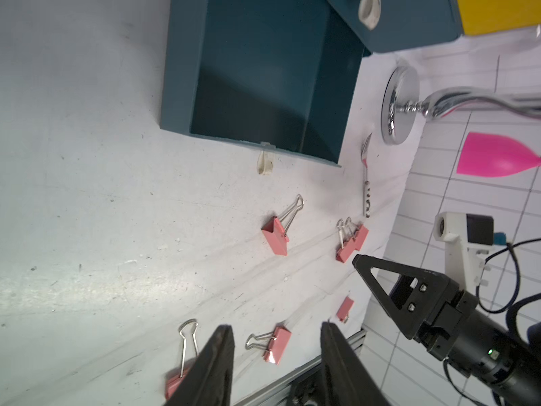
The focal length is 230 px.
Guess how far point (392, 27) is from the lens. Use cm. Leave out the unit. 19.2
Check which of point (247, 182) and point (34, 34) is farther from the camera. point (247, 182)
Can you tell how far point (155, 381) is from the camera? Use cm. Leave out the unit. 23.9
the depth at point (422, 192)? Use cm. Leave out the unit. 72.7
So how far away from us is point (118, 380) in this picture? Use cm. Leave out the unit. 21.0
How far does the camera sit from point (220, 269)? Use cm. Leave out the unit. 26.5
